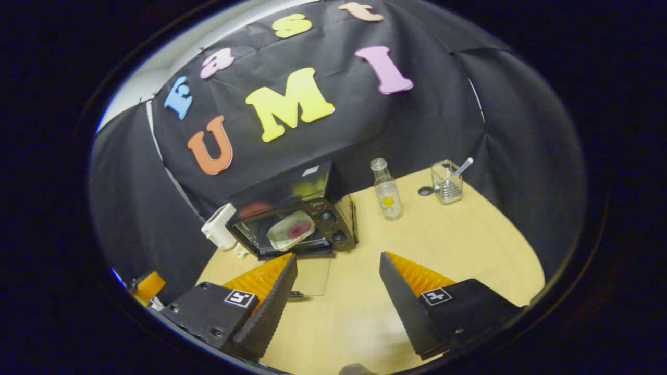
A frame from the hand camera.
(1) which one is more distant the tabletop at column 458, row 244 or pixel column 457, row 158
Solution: It would be pixel column 457, row 158.
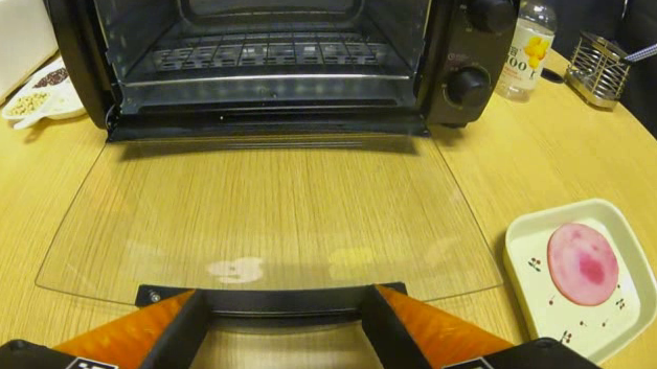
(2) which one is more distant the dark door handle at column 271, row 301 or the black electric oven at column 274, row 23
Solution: It would be the black electric oven.
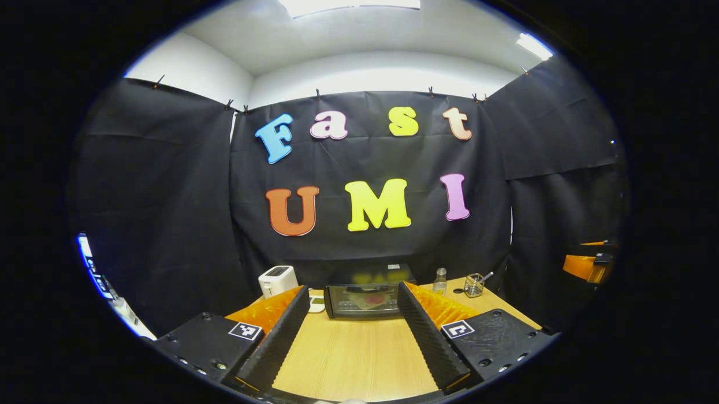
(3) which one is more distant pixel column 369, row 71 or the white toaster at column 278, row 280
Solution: It would be pixel column 369, row 71.
